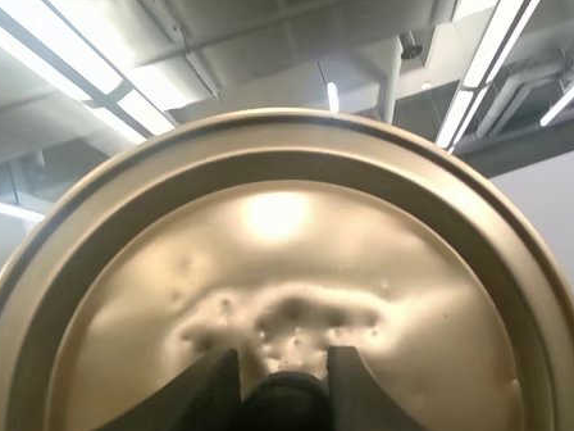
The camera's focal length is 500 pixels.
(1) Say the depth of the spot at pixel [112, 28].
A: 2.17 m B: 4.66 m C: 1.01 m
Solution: A
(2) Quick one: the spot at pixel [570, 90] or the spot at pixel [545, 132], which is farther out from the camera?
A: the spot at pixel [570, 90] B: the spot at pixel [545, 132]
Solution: B
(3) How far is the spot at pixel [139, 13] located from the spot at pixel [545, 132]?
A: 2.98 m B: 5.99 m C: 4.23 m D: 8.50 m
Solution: C
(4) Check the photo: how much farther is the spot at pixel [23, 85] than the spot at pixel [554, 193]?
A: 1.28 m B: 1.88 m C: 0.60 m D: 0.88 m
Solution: B
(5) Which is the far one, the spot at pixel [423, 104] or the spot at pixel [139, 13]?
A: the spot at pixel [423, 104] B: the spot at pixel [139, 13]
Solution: A
